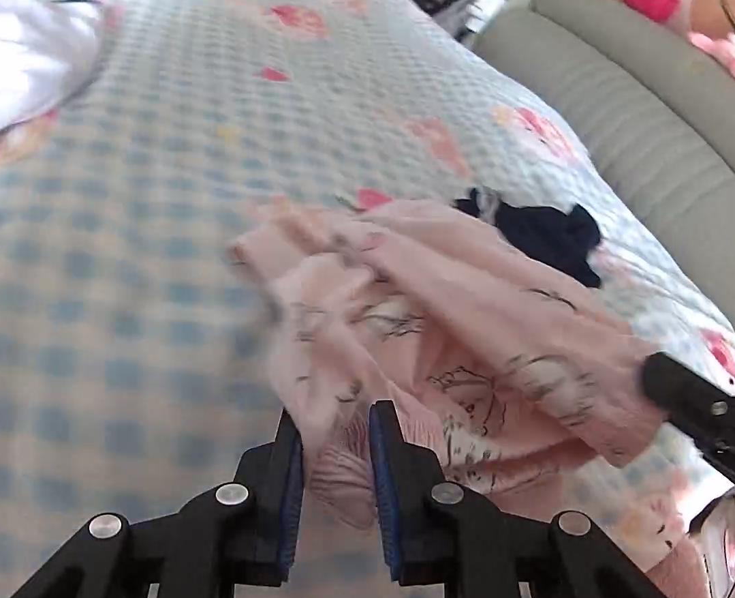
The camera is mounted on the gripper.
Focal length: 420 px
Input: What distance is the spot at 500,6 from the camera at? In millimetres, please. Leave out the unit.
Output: 1179
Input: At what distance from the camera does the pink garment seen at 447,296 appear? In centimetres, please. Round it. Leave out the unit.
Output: 15
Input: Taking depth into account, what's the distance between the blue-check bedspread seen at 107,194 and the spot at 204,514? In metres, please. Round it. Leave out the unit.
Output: 0.20
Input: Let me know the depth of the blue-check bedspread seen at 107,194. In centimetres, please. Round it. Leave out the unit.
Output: 20
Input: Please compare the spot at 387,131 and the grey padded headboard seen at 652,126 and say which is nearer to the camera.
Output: spot at 387,131
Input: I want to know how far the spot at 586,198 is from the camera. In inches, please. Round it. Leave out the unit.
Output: 24
